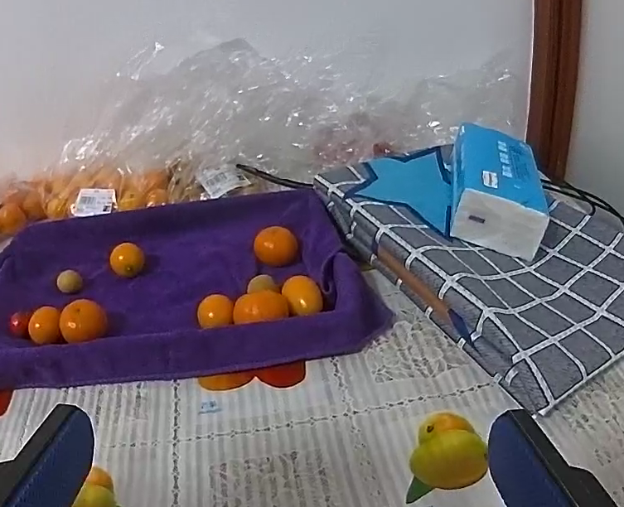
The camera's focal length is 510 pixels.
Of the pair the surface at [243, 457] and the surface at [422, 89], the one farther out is the surface at [422, 89].
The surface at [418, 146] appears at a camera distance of 0.647 m.
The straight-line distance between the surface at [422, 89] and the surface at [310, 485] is 0.561 m.
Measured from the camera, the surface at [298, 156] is 0.617 m away.
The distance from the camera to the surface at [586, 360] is 0.334 m.
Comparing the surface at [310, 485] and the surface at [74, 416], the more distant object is the surface at [310, 485].
